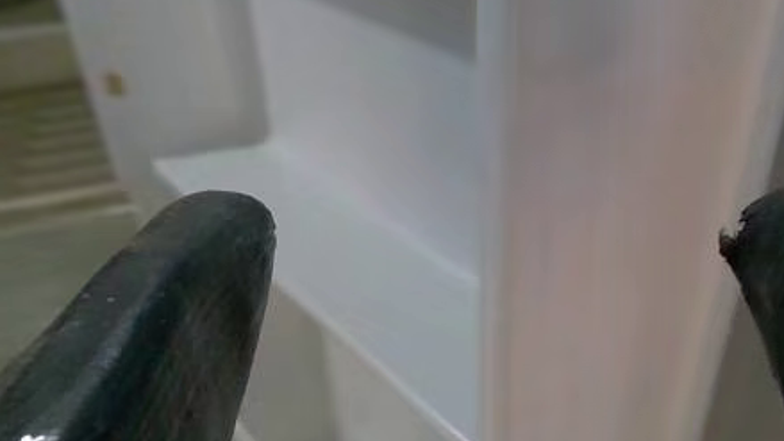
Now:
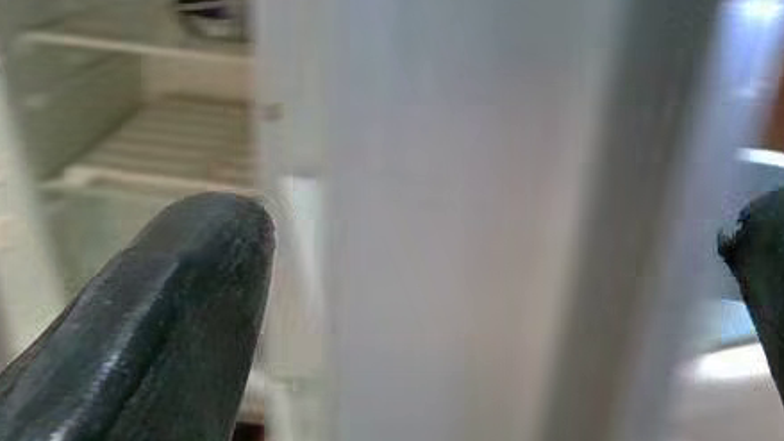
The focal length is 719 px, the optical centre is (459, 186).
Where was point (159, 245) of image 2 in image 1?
on the gripper
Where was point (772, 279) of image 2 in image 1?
on the gripper
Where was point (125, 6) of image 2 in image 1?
out of view
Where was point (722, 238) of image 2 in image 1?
on the gripper
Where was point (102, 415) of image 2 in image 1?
on the gripper
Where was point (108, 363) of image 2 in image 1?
on the gripper
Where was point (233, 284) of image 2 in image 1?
on the gripper
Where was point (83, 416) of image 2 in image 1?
on the gripper
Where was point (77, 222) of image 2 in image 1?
out of view
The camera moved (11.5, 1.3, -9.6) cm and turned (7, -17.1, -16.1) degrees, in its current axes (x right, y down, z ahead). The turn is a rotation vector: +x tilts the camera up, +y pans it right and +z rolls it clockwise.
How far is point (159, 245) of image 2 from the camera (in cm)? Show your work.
Match in image 1: it moves with the camera, so can't triangulate
Estimated depth: about 7.7 cm
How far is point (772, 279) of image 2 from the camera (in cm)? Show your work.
Match in image 1: it moves with the camera, so can't triangulate
Estimated depth: about 8.9 cm
